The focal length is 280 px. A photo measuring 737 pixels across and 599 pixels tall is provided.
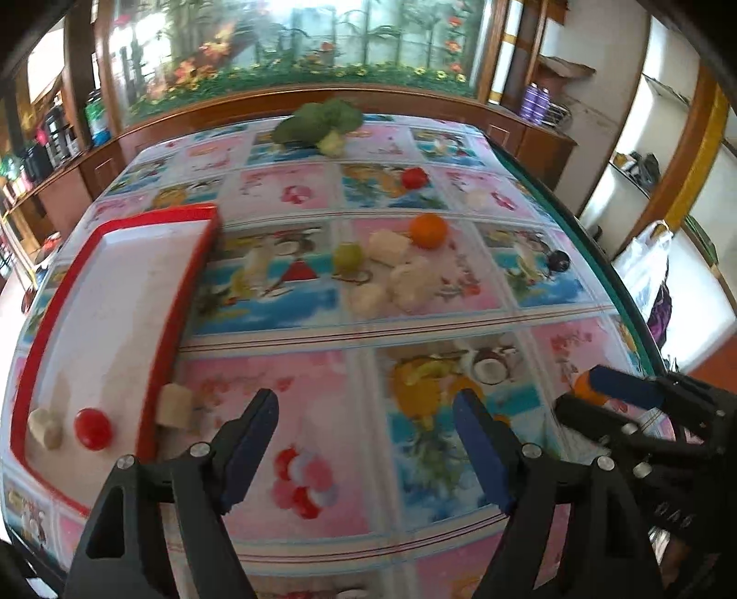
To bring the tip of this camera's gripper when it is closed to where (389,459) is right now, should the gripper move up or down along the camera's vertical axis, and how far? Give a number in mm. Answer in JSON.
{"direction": "down", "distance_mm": 51}

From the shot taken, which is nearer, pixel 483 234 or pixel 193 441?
pixel 193 441

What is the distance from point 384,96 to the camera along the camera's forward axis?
0.939 m

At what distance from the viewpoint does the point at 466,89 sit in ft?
3.163

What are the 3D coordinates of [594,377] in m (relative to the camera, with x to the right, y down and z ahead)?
(0.139, 0.036, 0.127)

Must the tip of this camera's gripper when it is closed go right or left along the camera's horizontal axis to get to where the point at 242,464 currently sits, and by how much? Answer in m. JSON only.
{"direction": "left", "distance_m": 0.037}

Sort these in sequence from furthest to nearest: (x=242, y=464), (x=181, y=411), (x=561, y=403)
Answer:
(x=181, y=411)
(x=561, y=403)
(x=242, y=464)

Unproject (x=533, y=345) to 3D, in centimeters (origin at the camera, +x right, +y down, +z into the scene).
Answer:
(14.4, 2.4, 21.1)

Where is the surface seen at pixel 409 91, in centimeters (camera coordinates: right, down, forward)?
(19.3, -98.0, 93.1)

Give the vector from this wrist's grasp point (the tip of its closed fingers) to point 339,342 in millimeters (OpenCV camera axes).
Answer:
(-18, -17, 69)

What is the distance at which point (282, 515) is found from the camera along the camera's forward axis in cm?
12.8

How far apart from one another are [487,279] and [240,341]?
0.221 m

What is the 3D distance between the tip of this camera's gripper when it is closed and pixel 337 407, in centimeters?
5.0

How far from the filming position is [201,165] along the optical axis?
1.172 feet

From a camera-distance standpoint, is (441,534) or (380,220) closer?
(441,534)

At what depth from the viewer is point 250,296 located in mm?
216

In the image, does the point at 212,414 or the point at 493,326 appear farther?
the point at 493,326

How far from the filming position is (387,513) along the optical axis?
0.441 ft

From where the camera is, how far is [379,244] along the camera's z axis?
227mm

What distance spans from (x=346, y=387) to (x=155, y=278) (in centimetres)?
21.0

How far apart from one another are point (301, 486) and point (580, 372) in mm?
242

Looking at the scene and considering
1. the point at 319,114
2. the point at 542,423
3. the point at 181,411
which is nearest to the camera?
the point at 181,411

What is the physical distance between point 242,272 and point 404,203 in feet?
0.644

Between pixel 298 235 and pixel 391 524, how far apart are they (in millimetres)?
250

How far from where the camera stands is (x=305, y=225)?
0.271 m

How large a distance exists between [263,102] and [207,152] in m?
0.781

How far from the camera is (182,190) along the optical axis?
0.312 m
